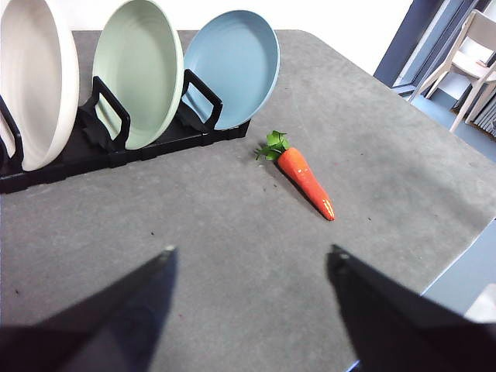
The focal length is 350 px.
What lateral offset do the fingertips have to make up to be aligned with the carrot?
5.9 centimeters to the right

Along the approach axis only, how far from the fingertips to the carrot?
about 43.3 centimeters

